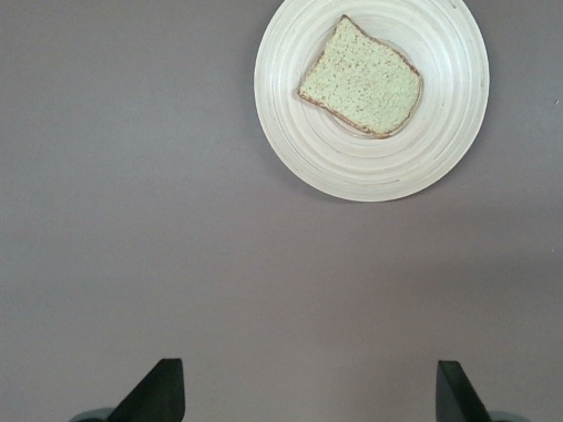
the bread at pixel (362, 78) width across (cm) = 14
distance the plate at pixel (451, 120) to the bread at pixel (362, 78) (cm) = 13
